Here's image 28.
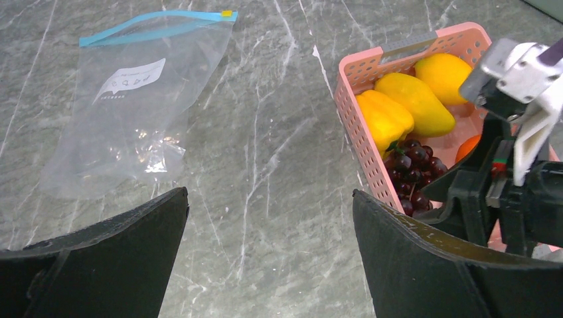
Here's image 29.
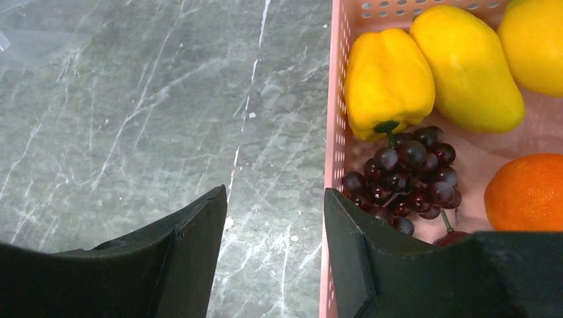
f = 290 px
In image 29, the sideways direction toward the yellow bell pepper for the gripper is right.
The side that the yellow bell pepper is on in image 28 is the right.
